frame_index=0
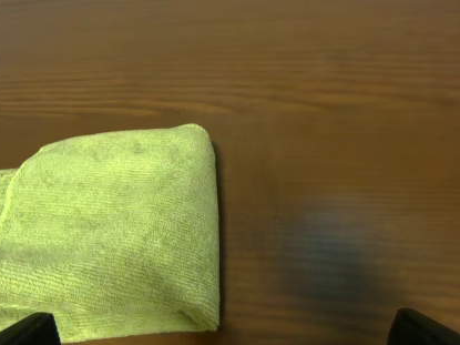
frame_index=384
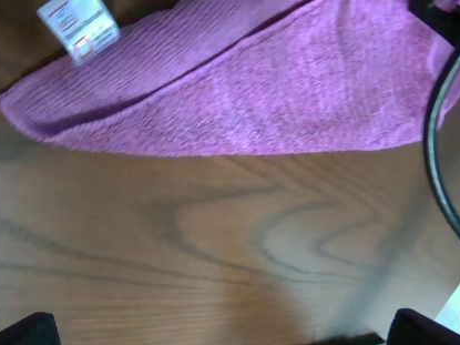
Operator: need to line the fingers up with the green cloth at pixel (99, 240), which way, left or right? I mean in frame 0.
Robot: left
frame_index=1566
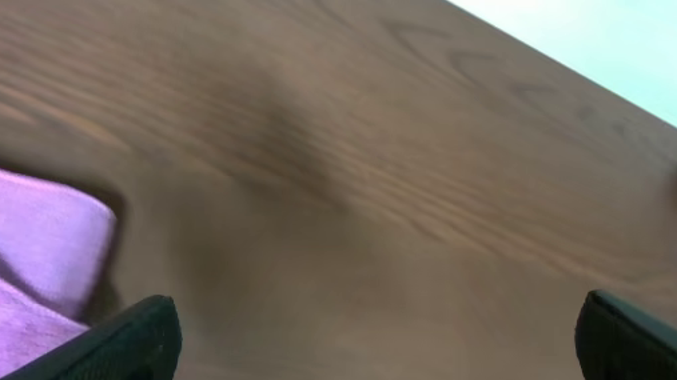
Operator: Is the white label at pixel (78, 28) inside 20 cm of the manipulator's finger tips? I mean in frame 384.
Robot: yes
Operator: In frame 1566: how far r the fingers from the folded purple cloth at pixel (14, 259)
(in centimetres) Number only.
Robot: 21.3
